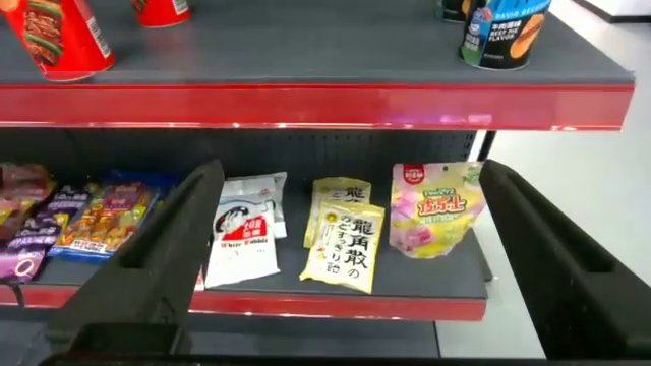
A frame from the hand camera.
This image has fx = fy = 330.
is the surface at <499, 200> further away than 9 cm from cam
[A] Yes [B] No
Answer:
[A] Yes
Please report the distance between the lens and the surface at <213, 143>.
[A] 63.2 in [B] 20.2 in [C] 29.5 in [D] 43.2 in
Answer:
[C] 29.5 in
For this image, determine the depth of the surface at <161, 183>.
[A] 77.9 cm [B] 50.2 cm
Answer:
[A] 77.9 cm
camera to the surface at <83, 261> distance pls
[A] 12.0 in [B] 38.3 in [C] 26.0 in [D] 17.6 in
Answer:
[C] 26.0 in
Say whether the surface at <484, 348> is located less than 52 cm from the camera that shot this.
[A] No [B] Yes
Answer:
[A] No
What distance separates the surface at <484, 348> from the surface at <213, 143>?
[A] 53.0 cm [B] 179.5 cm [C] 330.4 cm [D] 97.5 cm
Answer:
[D] 97.5 cm
